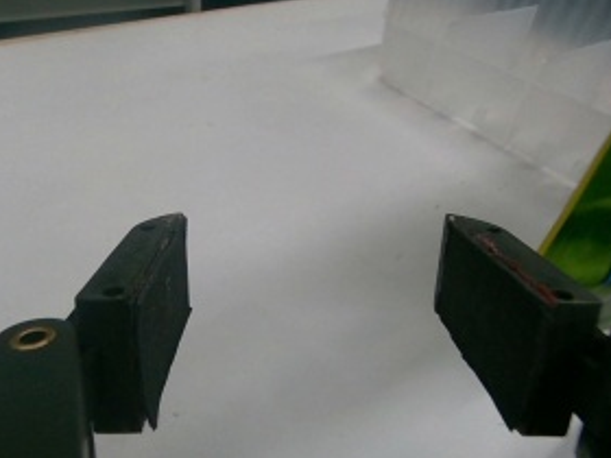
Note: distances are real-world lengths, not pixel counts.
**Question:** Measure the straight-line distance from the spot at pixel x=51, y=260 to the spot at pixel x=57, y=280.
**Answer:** 0.7 inches.

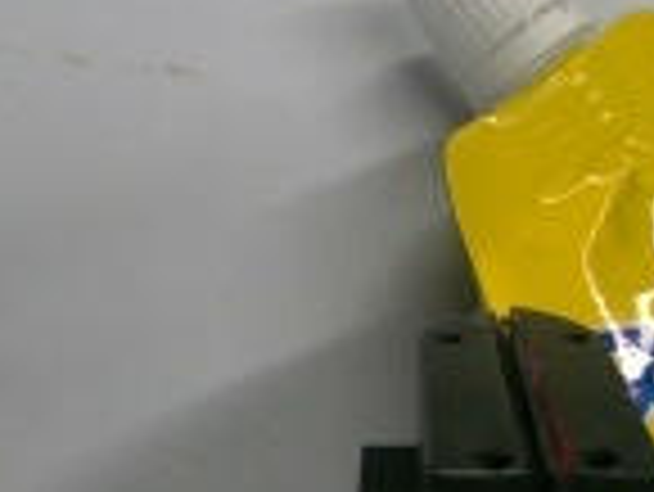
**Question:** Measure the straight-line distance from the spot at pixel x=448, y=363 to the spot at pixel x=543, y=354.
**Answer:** 0.4 inches.

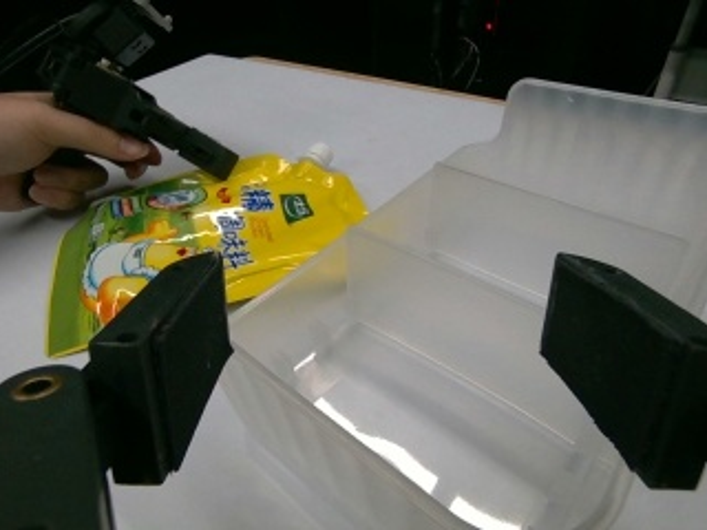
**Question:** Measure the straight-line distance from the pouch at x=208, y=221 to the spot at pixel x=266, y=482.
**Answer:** 7.0 inches.

